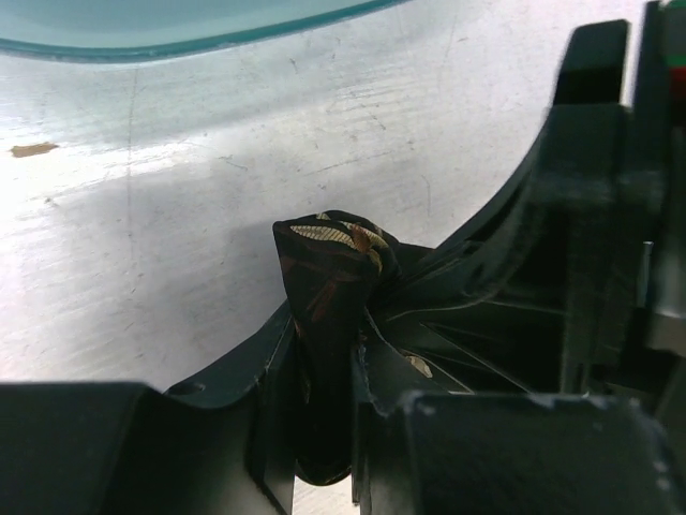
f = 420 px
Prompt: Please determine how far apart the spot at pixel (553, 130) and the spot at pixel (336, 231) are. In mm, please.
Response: 59

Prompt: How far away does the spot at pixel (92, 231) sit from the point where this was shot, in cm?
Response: 14.3

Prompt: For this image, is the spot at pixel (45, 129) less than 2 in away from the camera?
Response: no

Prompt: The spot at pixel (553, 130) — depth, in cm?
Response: 6.5

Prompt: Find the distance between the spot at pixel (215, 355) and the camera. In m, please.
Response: 0.167

